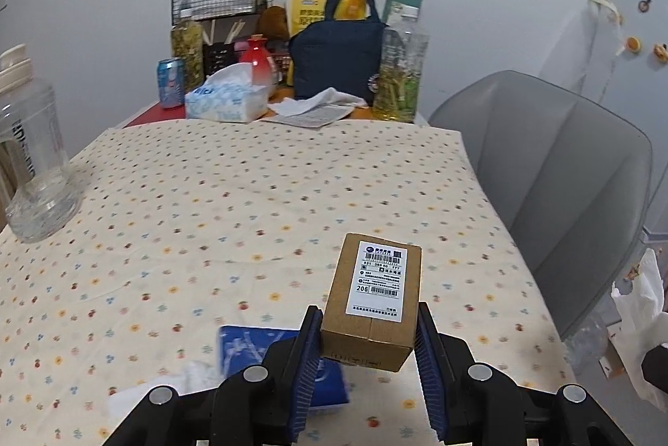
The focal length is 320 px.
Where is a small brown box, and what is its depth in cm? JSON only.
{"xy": [369, 321], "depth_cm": 10.4}
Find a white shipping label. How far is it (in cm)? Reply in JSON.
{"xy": [375, 295], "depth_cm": 11.1}
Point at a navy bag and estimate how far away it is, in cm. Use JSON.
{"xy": [337, 54], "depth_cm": 58.0}
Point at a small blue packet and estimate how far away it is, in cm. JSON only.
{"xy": [241, 347], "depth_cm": 16.6}
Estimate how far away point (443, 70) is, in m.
0.923
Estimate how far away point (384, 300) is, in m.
0.110
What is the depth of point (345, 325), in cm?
10.2
